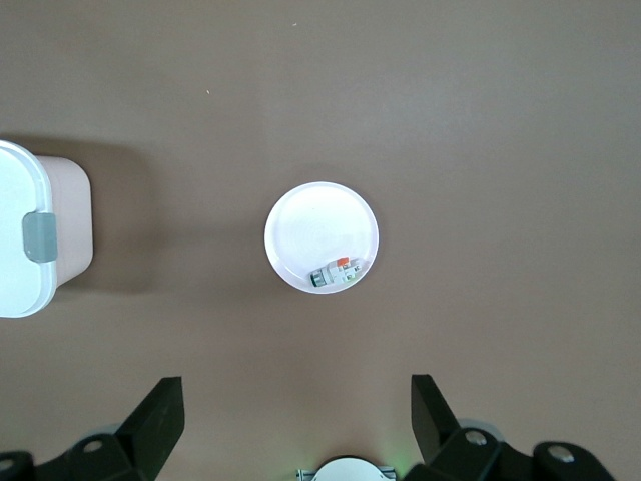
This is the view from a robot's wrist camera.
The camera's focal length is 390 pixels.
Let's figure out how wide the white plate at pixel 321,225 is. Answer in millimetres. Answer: 186
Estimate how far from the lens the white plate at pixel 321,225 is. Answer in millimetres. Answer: 639
